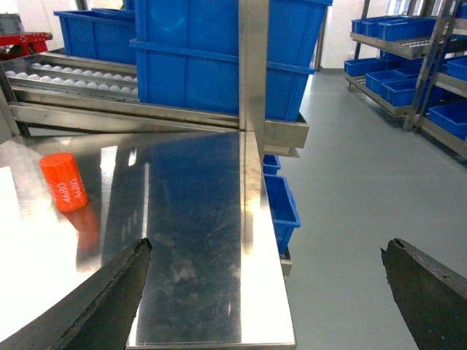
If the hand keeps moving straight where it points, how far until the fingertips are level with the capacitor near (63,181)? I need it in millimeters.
298 mm
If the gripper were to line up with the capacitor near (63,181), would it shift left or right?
Left
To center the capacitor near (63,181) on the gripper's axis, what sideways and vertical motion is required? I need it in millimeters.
277 mm left / 150 mm down
